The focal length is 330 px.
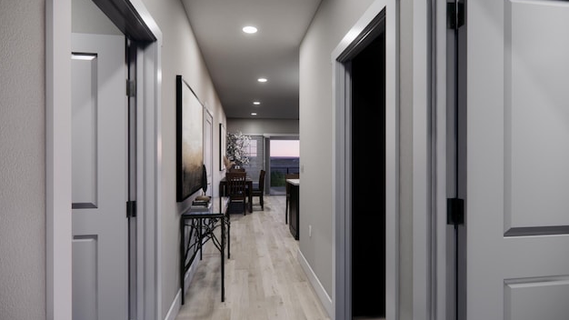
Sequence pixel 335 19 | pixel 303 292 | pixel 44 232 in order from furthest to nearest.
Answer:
pixel 303 292 > pixel 335 19 > pixel 44 232

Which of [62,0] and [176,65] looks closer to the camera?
[62,0]

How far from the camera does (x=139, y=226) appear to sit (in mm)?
1922

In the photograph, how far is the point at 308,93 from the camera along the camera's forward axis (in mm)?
3441

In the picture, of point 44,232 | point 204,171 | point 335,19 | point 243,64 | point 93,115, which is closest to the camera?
point 44,232

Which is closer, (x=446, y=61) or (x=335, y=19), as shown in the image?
(x=446, y=61)

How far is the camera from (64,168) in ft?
2.98

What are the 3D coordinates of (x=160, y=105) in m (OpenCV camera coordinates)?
(-0.78, -0.35, 2.05)

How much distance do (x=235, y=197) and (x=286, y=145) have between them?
5.55 metres

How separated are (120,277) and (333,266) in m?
1.41

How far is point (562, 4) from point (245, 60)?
3813 mm

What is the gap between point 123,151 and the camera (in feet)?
5.94

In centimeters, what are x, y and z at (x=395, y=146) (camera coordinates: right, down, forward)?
(50, -6, 146)

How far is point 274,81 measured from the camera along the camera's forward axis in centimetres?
574

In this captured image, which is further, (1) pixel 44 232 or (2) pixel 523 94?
(2) pixel 523 94

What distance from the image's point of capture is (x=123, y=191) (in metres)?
1.80

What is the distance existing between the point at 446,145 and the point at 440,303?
57 centimetres

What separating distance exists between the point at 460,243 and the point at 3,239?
1324 mm

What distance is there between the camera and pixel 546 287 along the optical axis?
1169 millimetres

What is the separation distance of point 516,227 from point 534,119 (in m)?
0.39

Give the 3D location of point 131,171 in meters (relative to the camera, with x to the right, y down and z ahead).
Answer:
(-0.90, 0.07, 1.91)

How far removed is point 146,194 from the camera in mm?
1936

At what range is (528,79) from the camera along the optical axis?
1165mm
